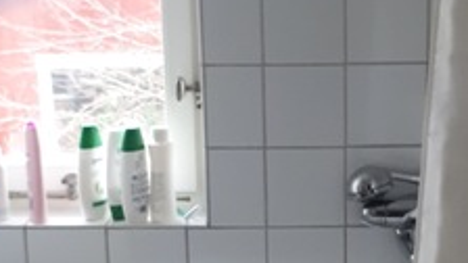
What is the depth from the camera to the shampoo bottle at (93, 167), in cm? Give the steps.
Edge pixels: (88, 124), (94, 221)
True size across the view ≈ 18.8 cm
Apparent size = sqrt((94 - 88)^2 + (221 - 124)^2) = 97 px
Focal length ≈ 1250 px
Depth = focal length * true size / apparent size = 1250 * 18.8 / 97 = 242.3 cm
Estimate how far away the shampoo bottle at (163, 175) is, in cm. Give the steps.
Edge pixels: (161, 127), (163, 224)
True size across the view ≈ 18.6 cm
Apparent size = sqrt((163 - 161)^2 + (224 - 127)^2) = 97 px
Depth = focal length * true size / apparent size = 1250 * 18.6 / 97 = 239.7 cm
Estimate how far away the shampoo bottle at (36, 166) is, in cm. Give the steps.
Edge pixels: (29, 122), (39, 225)
True size across the view ≈ 19.7 cm
Apparent size = sqrt((39 - 29)^2 + (225 - 122)^2) = 103 px
Depth = focal length * true size / apparent size = 1250 * 19.7 / 103 = 239.1 cm
